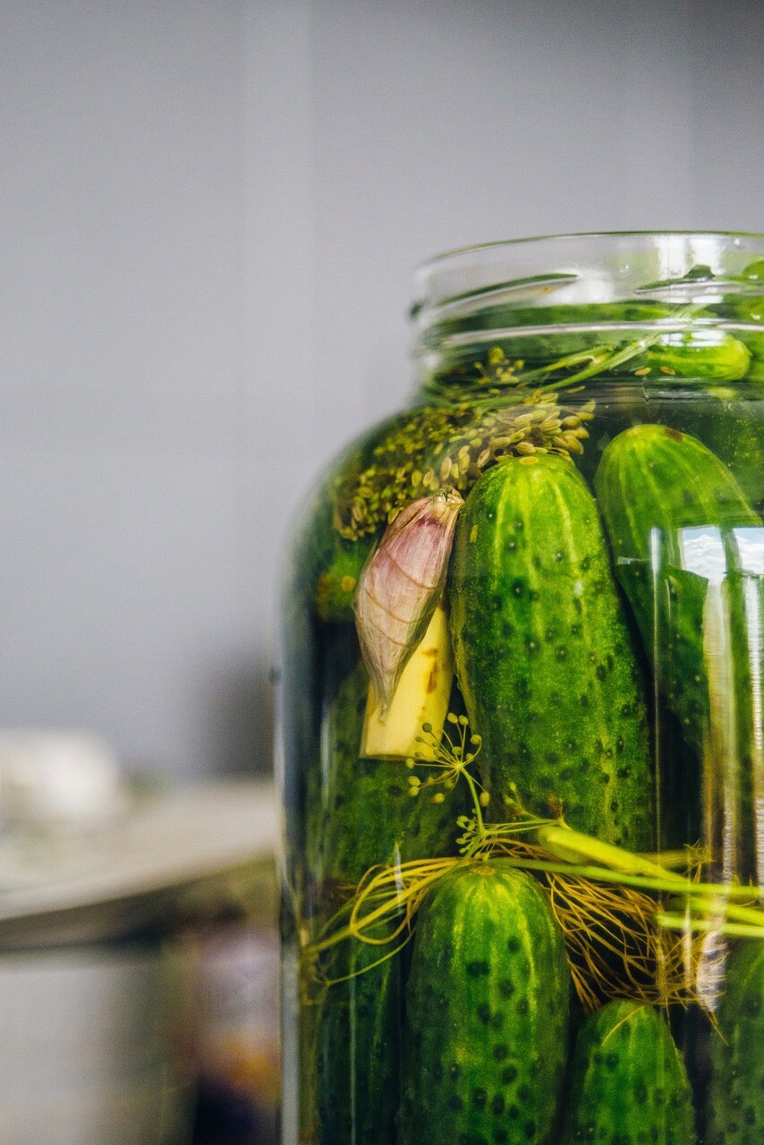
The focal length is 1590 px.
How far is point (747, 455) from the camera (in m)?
0.33
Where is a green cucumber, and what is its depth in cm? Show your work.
Pixel: (547, 654)
Edges: (503, 462), (603, 839)
Span in the image = √((603 − 503)² + (839 − 462)²) = 390 px
Real span ≈ 7.8 cm
Distance from the camera = focal length × real span ÷ span in the image = 1590 × 7.8 ÷ 390 = 31.8 cm
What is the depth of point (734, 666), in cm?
31.6
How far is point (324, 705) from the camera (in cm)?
36.3
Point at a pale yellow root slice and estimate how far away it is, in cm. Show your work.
Pixel: (413, 699)
Edges: (385, 759), (445, 609)
Span in the image = √((445 − 385)² + (759 − 609)²) = 162 px
Real span ≈ 3.3 cm
Distance from the camera = focal length × real span ÷ span in the image = 1590 × 3.3 ÷ 162 = 32.4 cm
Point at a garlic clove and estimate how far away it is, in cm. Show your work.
Pixel: (404, 585)
Edges: (381, 707), (444, 489)
Span in the image = √((444 − 381)² + (707 − 489)²) = 227 px
Real span ≈ 4.7 cm
Distance from the camera = focal length × real span ÷ span in the image = 1590 × 4.7 ÷ 227 = 32.9 cm
